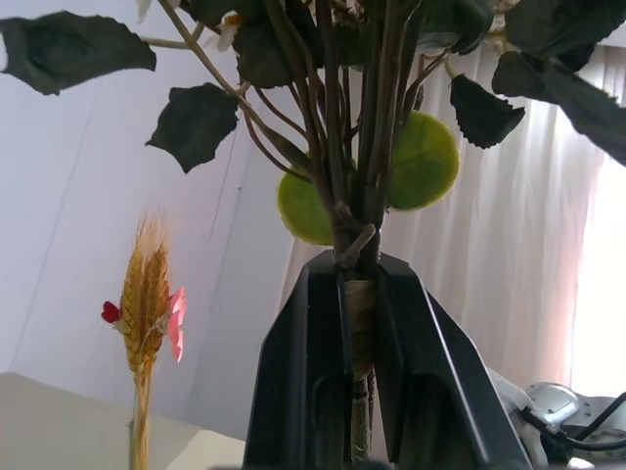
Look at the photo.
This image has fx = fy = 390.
distance camera the spot at pixel (13, 318)
I need it in mm. Roughly is fine. Number only.
726
From the camera's point of view, is the spot at pixel (406, 152) or the spot at pixel (132, 345) farther away?
spot at pixel (132, 345)
I want to know how far the spot at pixel (22, 28) is from the camera. I need it in mm. Roughly is fine. Number only.
79
Checking: how far is the spot at pixel (140, 438) from my camera right now? I need it in mm. Roughly is fine. Number only.
247
distance from camera to the spot at pixel (142, 262)? I need it in mm. Roughly is fine. Number only.
264
How long would a straight line from the spot at pixel (132, 345) to the spot at pixel (406, 152) be? I need it in mm. Roughly is fine. Number only.
236
Distance of the spot at pixel (407, 136) from the lens? I need it in mm. Roughly is fine. Number only.
96
